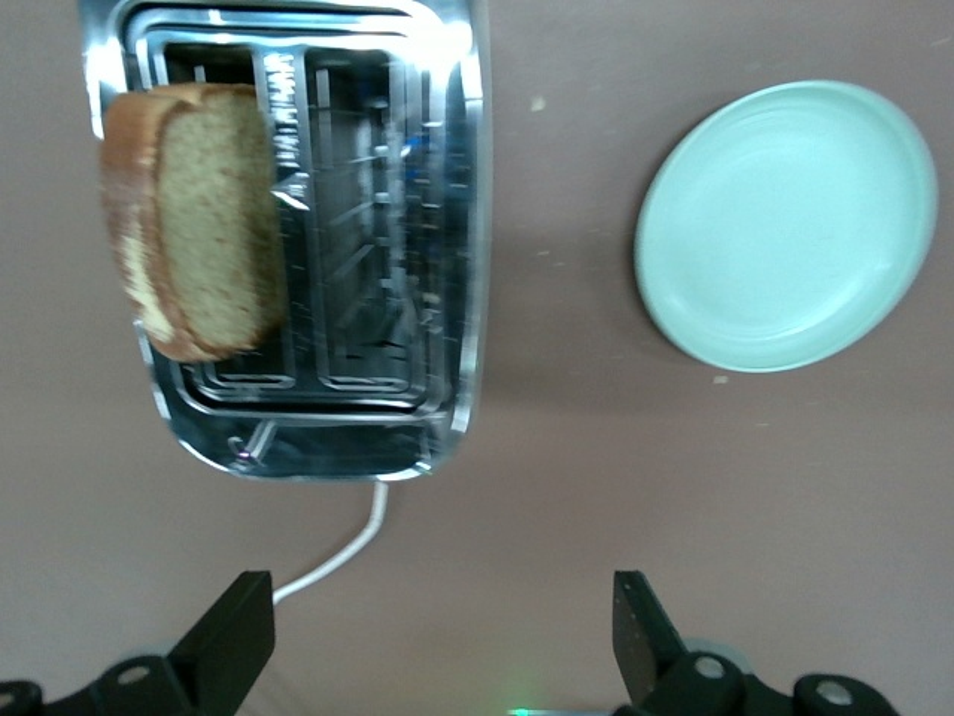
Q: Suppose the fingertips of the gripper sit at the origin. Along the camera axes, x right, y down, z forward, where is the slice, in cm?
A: (-9.4, -13.2, 3.9)
